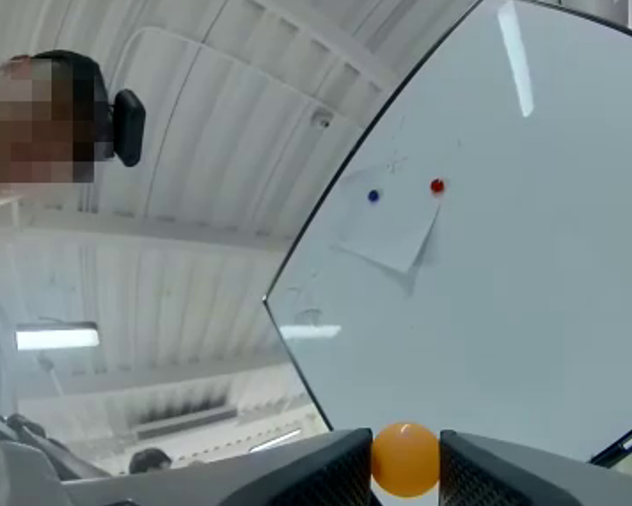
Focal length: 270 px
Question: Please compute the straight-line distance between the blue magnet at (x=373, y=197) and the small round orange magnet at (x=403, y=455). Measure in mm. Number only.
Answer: 624

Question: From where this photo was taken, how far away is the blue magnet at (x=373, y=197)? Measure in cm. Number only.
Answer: 65.9

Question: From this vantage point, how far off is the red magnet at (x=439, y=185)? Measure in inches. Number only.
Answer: 20.5

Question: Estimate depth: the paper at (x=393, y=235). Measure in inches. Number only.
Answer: 23.4

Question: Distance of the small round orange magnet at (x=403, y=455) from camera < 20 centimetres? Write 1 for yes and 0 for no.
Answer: 1

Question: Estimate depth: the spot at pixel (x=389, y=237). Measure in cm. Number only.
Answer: 60.2

